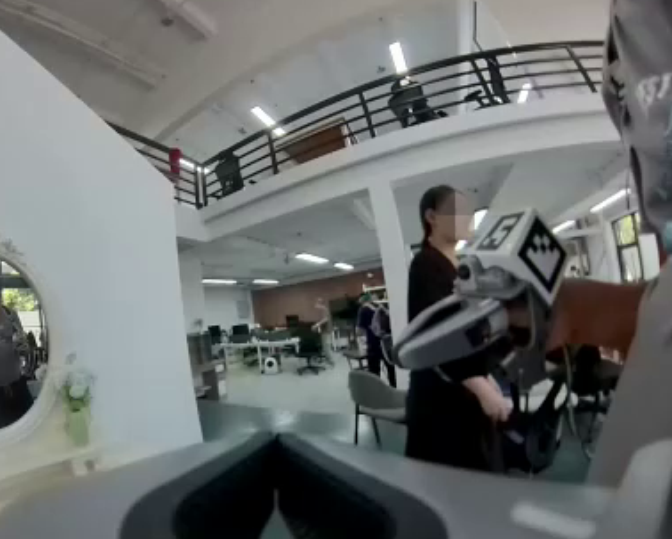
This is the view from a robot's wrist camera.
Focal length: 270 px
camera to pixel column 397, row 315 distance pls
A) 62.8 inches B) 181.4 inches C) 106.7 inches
C) 106.7 inches
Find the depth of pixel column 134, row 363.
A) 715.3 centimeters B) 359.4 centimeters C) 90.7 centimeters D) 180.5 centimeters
C) 90.7 centimeters
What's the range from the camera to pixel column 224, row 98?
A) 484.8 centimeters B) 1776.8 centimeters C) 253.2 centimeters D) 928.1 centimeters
A) 484.8 centimeters
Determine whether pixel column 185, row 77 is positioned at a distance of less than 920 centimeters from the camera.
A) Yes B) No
A) Yes
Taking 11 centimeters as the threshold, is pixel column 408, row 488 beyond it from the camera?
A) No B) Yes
A) No
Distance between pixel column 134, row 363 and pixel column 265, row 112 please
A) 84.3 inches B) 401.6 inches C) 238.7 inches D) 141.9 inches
C) 238.7 inches
